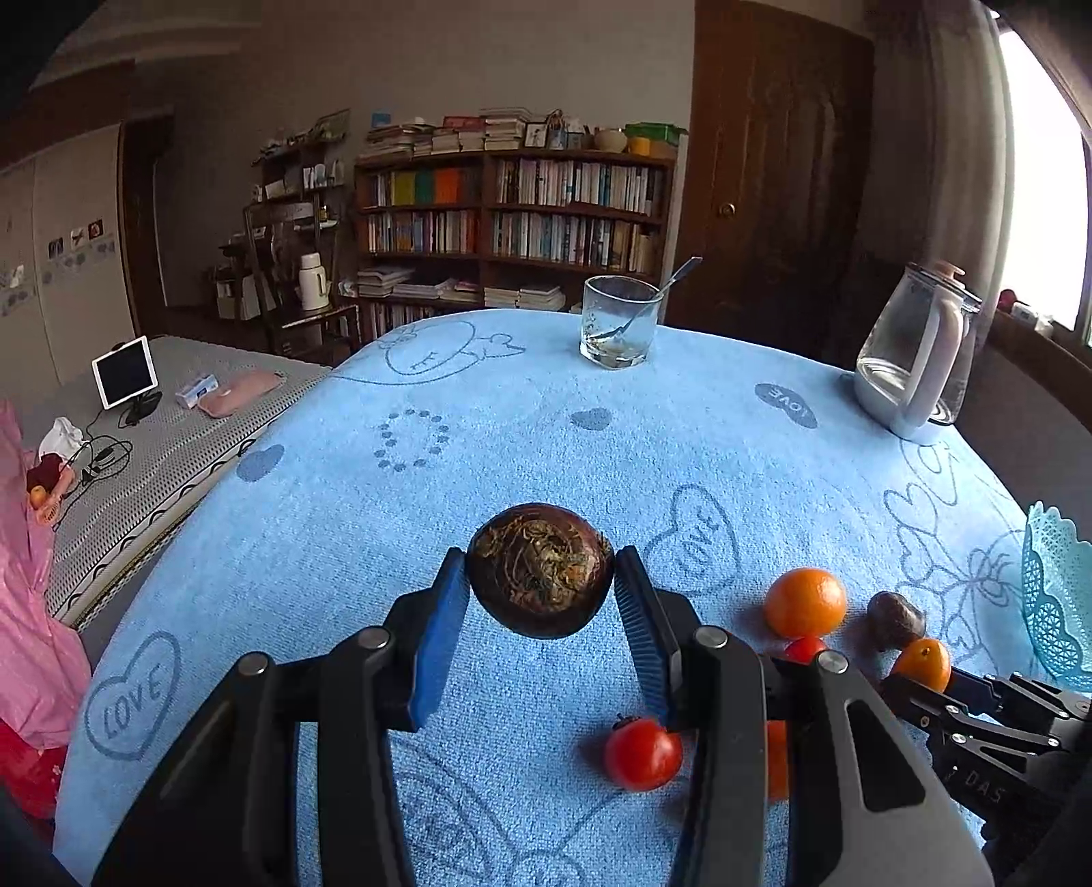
**Question:** Find the distance between the red tomato at x=642, y=756 and the spoon at x=688, y=266. Reply in plain English.
**Answer:** I'd say 13.9in.

**Question:** Is the breadth of the dark brown round fruit at x=540, y=568 smaller than 0.7in?
**Answer:** No

**Question:** Camera-wise, the red tomato at x=642, y=756 or the spoon at x=688, y=266, which is closer? Reply in plain English.
**Answer:** Going with the red tomato.

